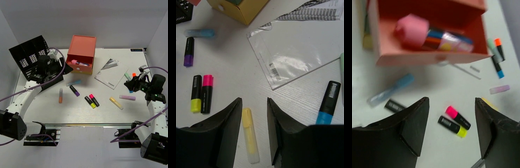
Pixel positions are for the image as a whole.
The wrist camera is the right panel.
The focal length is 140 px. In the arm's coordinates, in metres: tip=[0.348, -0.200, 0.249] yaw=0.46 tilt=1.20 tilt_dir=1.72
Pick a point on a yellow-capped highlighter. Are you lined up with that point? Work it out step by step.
Yellow-capped highlighter: at (450, 126)
Going straight down, the gripper lands at: (395, 107)
Gap right in the picture ≈ 0.159 m
Gap up in the picture ≈ -0.049 m
Picture right, in the arm's axes = (cos(yaw), sin(yaw)) = (cos(0.46), sin(0.46)) = (0.896, 0.444)
Picture up, in the arm's axes = (-sin(yaw), cos(yaw)) = (-0.444, 0.896)
Move = gap right * picture right + gap up * picture up = 0.159 * (0.896, 0.444) + (-0.049) * (-0.444, 0.896) = (0.164, 0.027) m
Goal = tip + move = (0.348, -0.200) + (0.164, 0.027) = (0.512, -0.173) m
Distance to move = sqrt(0.164^2 + 0.027^2) = 0.166 m
Lined up (within 0.02 m)? 0.166 >= 0.02, so no
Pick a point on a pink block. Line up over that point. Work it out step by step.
Pink block: at (412, 29)
Going straight down, the gripper lands at: (395, 107)
Gap right in the picture ≈ -0.032 m, after correcting for the viewing angle (in raw pixels, the point is right of the landing spot)
Gap up in the picture ≈ 0.102 m
Picture right, in the arm's axes = (cos(yaw), sin(yaw)) = (cos(0.46), sin(0.46)) = (0.896, 0.444)
Picture up, in the arm's axes = (-sin(yaw), cos(yaw)) = (-0.444, 0.896)
Move = gap right * picture right + gap up * picture up = -0.032 * (0.896, 0.444) + 0.102 * (-0.444, 0.896) = (-0.074, 0.077) m
Goal = tip + move = (0.348, -0.200) + (-0.074, 0.077) = (0.274, -0.123) m
Distance to move = sqrt((-0.074)^2 + 0.077^2) = 0.107 m
Already lined up (within 0.02 m)? 0.107 >= 0.02, so no
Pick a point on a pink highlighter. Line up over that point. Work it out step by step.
Pink highlighter: at (458, 117)
Going straight down, the gripper lands at: (395, 107)
Gap right in the picture ≈ 0.187 m
Gap up in the picture ≈ -0.023 m
Picture right, in the arm's axes = (cos(yaw), sin(yaw)) = (cos(0.46), sin(0.46)) = (0.896, 0.444)
Picture up, in the arm's axes = (-sin(yaw), cos(yaw)) = (-0.444, 0.896)
Move = gap right * picture right + gap up * picture up = 0.187 * (0.896, 0.444) + (-0.023) * (-0.444, 0.896) = (0.178, 0.062) m
Goal = tip + move = (0.348, -0.200) + (0.178, 0.062) = (0.526, -0.138) m
Distance to move = sqrt(0.178^2 + 0.062^2) = 0.188 m
Already lined up (within 0.02 m)? 0.188 >= 0.02, so no
